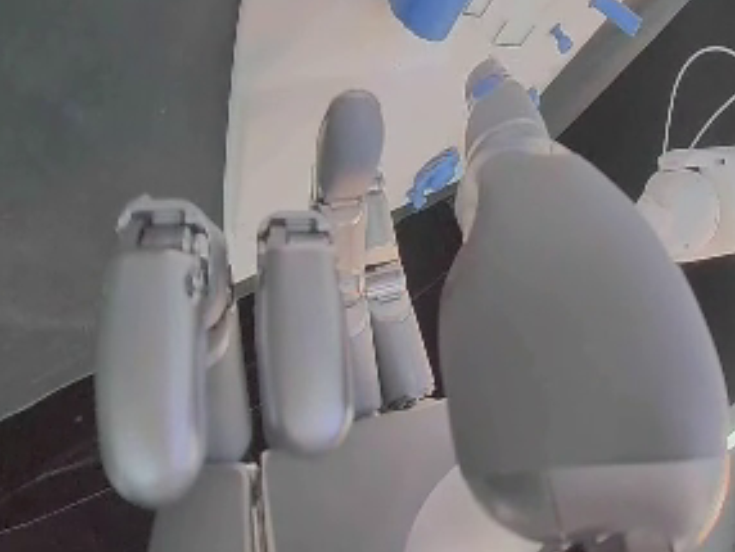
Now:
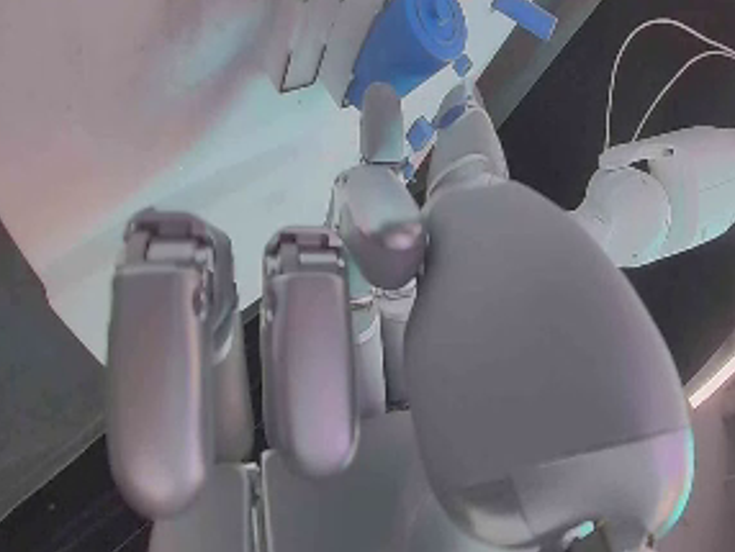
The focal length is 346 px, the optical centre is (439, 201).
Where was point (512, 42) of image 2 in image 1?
[598, 38]
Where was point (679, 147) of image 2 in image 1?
[730, 159]
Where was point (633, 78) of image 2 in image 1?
[692, 94]
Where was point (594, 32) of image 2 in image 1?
[658, 54]
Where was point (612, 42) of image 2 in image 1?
[673, 65]
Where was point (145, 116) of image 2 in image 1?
out of view
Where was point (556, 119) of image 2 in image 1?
[616, 132]
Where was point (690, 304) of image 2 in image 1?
[725, 337]
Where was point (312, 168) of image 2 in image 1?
[440, 102]
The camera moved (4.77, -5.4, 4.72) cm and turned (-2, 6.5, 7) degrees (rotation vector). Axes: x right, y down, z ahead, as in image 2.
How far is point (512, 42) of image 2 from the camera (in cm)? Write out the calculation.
Match in image 1: (598, 38)
Lens distortion: too large to triangulate
Depth ≈ 36.8 cm
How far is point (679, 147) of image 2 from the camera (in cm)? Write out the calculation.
Match in image 1: (730, 159)
Lens distortion: too large to triangulate
Depth ≈ 31.6 cm
